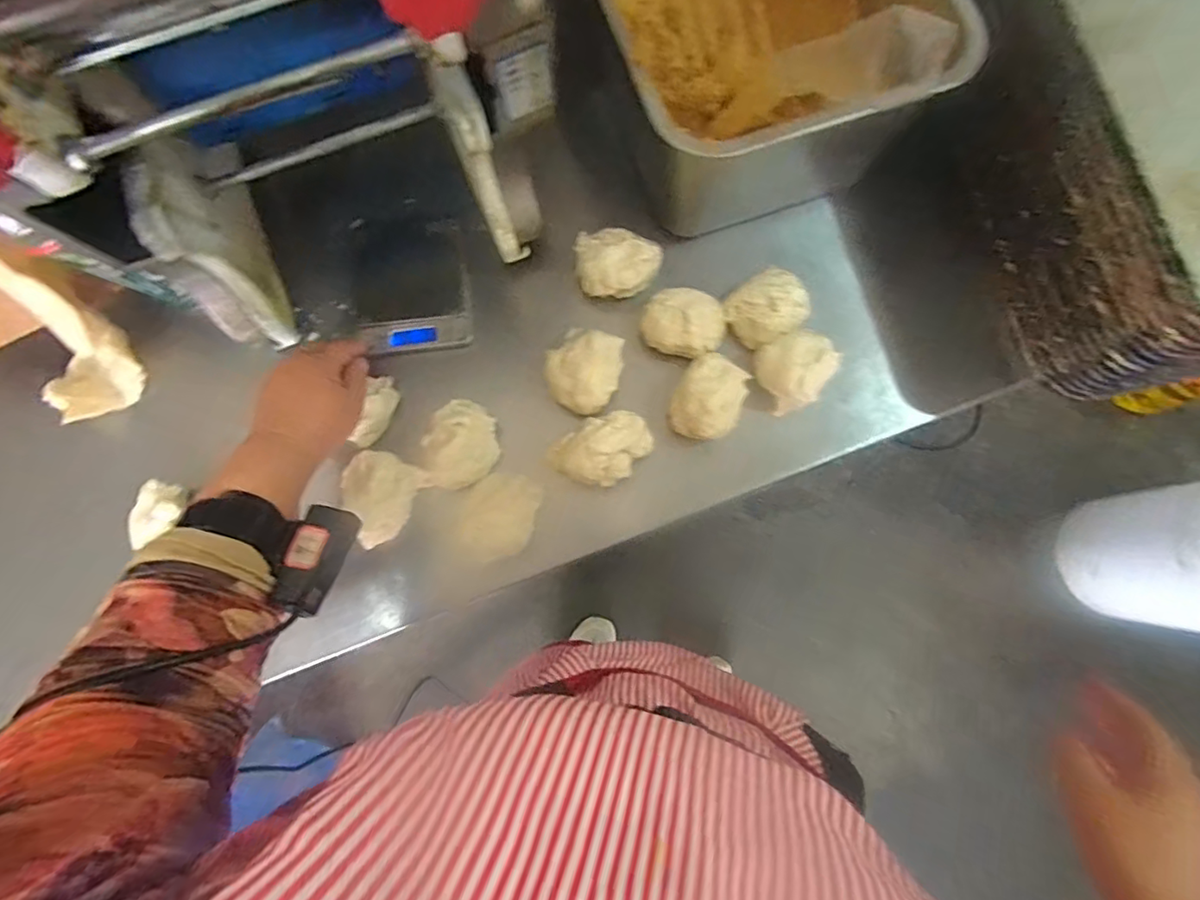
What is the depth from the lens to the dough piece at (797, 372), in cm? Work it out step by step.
Edges: (760, 387), (834, 345)
True size across the line of sight ≈ 7.5 cm
Size in pixels = √((834 − 760)² + (387 − 345)²) = 85 px
Focal length ≈ 560 px
Distance from the camera = focal length × true size / size in pixels = 560 × 7.5 / 85 = 49.4 cm
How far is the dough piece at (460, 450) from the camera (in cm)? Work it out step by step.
Edges: (460, 399), (460, 489)
True size across the line of sight ≈ 7.8 cm
Size in pixels = 489 − 399 = 90 px
Distance from the camera = focal length × true size / size in pixels = 560 × 7.8 / 90 = 48.5 cm
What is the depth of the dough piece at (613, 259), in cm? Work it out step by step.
Edges: (574, 262), (662, 262)
True size across the line of sight ≈ 8.1 cm
Size in pixels = 662 − 574 = 88 px
Distance from the camera = focal length × true size / size in pixels = 560 × 8.1 / 88 = 51.5 cm
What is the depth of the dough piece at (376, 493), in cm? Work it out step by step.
Edges: (370, 449), (370, 549)
True size across the line of sight ≈ 8.4 cm
Size in pixels = 549 − 449 = 100 px
Distance from the camera = focal length × true size / size in pixels = 560 × 8.4 / 100 = 47.0 cm
